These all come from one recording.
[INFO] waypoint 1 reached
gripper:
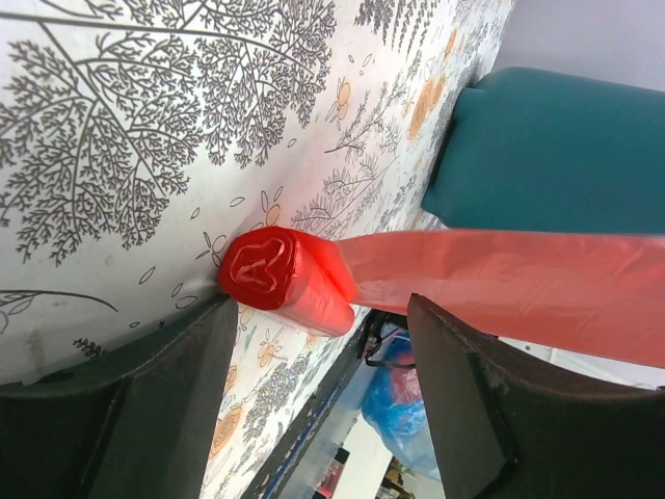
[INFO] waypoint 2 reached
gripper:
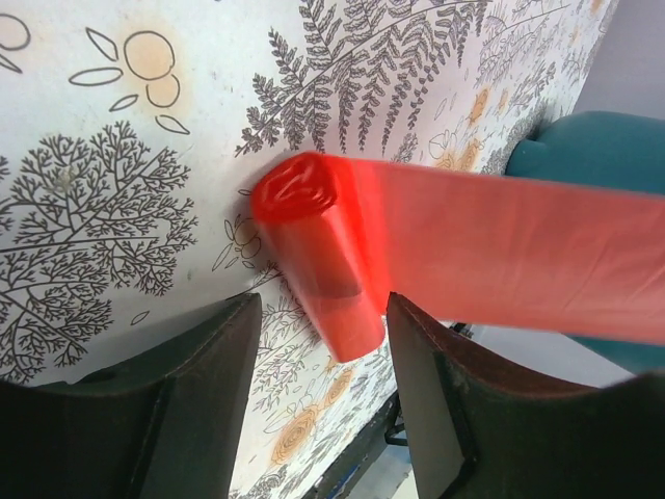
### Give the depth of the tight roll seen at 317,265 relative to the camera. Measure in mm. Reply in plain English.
Around 137 millimeters.

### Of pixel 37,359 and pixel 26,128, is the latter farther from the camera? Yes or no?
No

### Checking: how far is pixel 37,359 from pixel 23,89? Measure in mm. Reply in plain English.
Approximately 60 millimeters.

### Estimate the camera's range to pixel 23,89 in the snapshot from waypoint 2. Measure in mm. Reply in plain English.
Estimated at 70 millimeters.

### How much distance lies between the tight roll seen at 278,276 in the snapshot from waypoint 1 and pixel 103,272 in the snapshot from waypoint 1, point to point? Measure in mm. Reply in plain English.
Looks like 52 millimeters.

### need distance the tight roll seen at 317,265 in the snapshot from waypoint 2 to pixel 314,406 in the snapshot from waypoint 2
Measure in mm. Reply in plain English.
Straight line: 145 millimeters.

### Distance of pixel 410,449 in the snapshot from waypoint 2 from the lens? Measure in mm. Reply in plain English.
About 116 millimeters.

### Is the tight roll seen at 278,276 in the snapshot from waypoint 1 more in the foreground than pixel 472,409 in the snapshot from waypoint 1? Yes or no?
No

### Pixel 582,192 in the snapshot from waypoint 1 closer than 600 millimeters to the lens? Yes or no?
Yes

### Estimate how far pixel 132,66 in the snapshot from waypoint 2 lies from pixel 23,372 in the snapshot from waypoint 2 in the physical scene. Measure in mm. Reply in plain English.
Around 73 millimeters, point to point.

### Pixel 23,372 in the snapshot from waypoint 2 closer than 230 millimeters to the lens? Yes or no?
Yes

